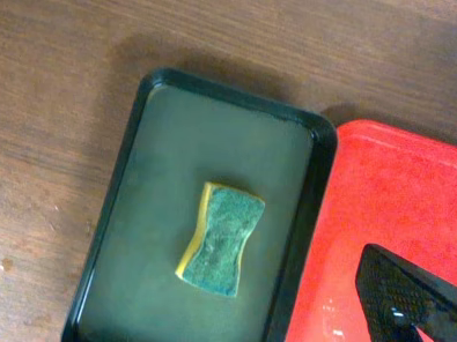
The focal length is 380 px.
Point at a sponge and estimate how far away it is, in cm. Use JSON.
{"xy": [229, 213], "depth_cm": 34.4}
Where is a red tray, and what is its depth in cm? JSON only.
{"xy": [427, 199], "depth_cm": 38.2}
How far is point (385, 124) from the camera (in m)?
0.373
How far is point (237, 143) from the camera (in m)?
0.374
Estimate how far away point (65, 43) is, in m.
0.376
